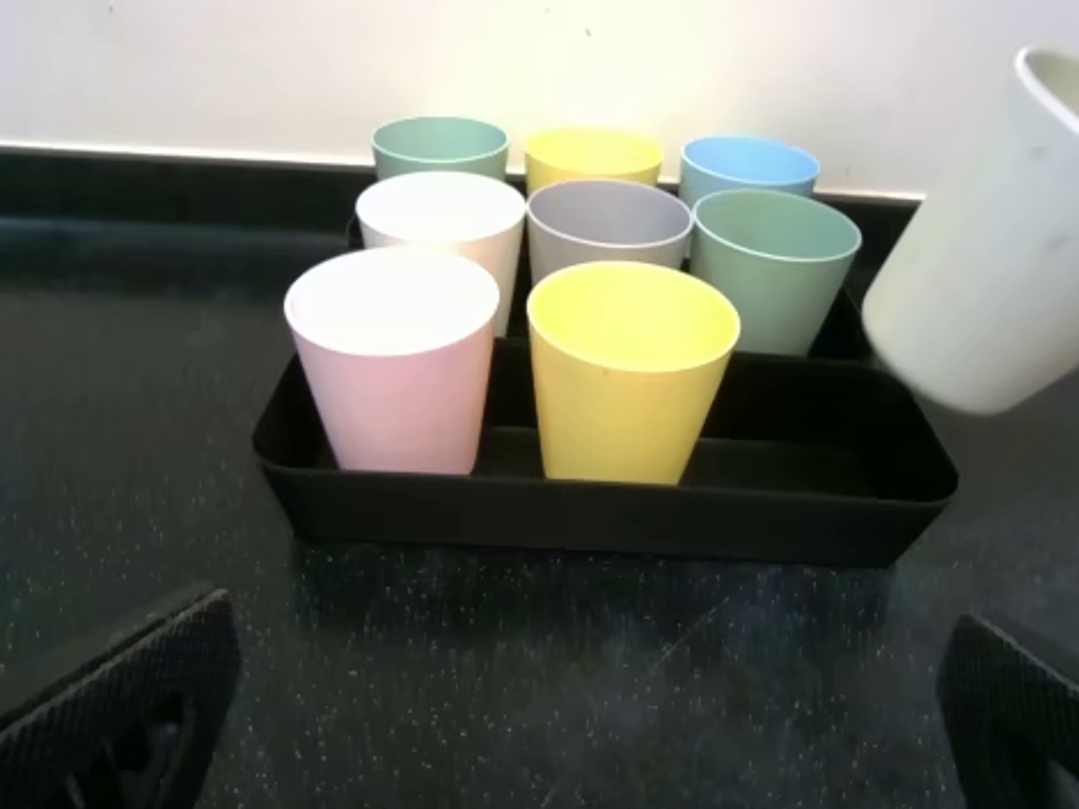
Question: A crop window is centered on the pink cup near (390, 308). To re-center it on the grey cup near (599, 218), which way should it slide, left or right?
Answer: Right.

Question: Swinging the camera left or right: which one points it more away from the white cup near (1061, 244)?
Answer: Left.

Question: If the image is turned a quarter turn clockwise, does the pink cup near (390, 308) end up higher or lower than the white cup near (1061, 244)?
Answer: Higher.

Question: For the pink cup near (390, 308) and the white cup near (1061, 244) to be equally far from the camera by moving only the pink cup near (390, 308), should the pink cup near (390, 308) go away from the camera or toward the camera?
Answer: Toward the camera.

